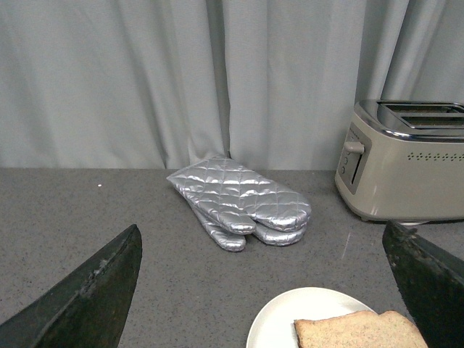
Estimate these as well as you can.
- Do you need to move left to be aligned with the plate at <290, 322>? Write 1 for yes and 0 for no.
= 0
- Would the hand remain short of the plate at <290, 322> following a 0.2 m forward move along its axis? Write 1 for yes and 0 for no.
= 0
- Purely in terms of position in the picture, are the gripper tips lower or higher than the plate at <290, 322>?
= higher
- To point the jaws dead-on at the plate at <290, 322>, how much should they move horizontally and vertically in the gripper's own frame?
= 0.065 m right; 0.275 m down
